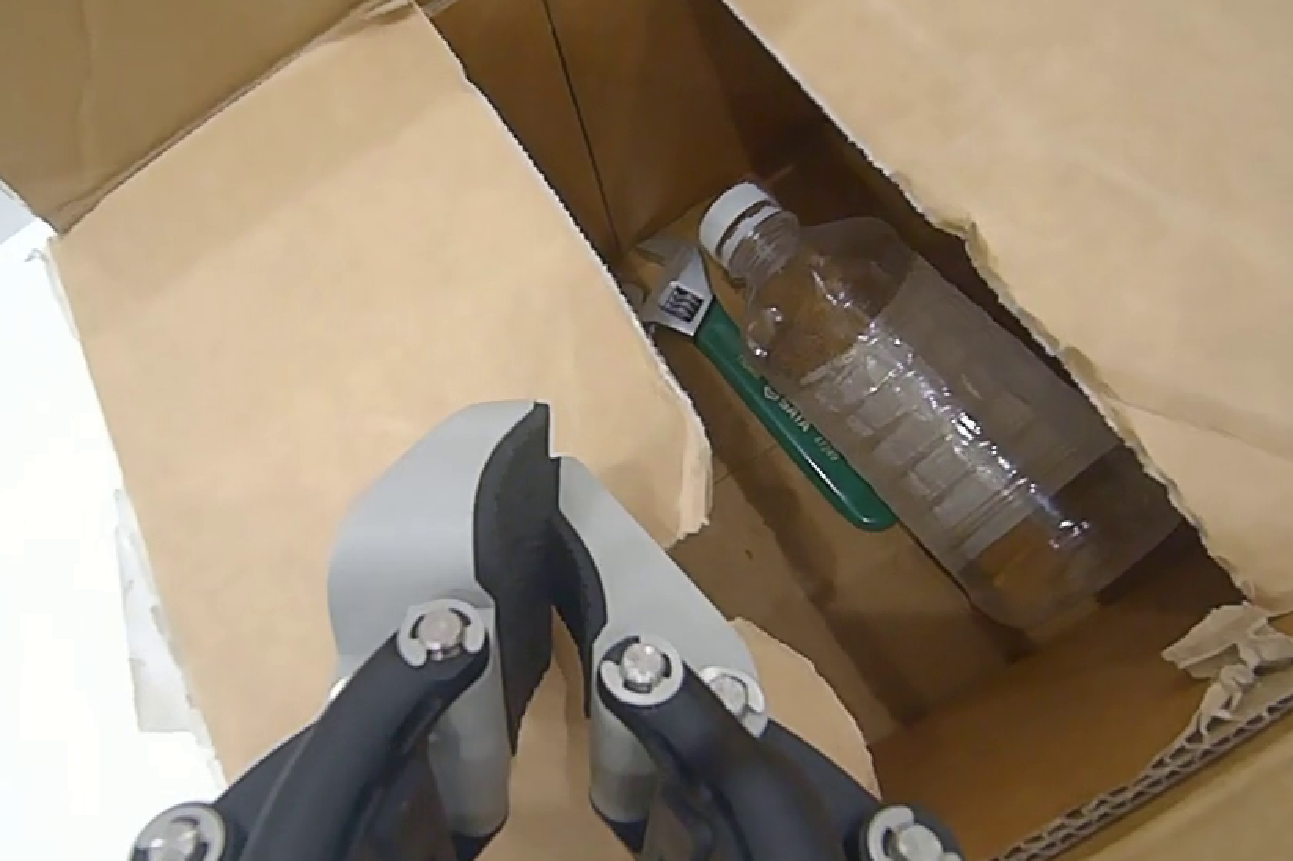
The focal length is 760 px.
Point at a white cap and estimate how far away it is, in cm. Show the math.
Position in the image: (734, 206)
Endpoints: (706, 251), (760, 187)
Apparent size = √((760 − 706)² + (251 − 187)²) = 84 px
True size ≈ 3.0 cm
Depth = focal length × true size / apparent size = 760 × 3.0 / 84 = 27.1 cm
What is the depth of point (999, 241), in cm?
13.9
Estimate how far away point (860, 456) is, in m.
0.255
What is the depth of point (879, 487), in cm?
25.6
